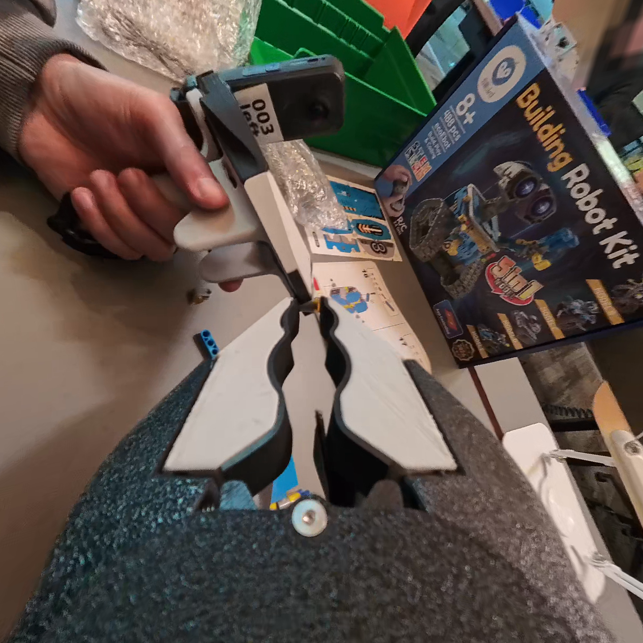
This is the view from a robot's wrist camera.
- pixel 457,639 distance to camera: 0.04 metres.
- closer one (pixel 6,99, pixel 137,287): Pixel 6,99.
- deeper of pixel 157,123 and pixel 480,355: Pixel 480,355.
